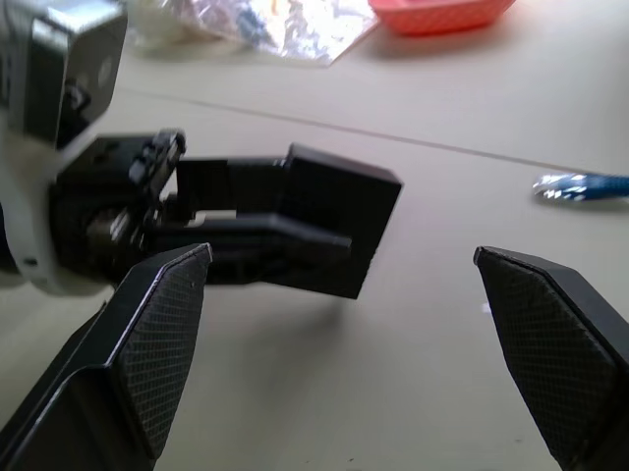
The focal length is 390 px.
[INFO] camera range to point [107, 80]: 13.1 cm
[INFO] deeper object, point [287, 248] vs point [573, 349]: Point [287, 248]
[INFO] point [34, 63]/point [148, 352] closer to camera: Point [148, 352]
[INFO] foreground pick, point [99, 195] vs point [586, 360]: Point [586, 360]
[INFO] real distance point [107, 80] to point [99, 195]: 4.1 cm
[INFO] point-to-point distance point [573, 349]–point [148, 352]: 7.2 cm
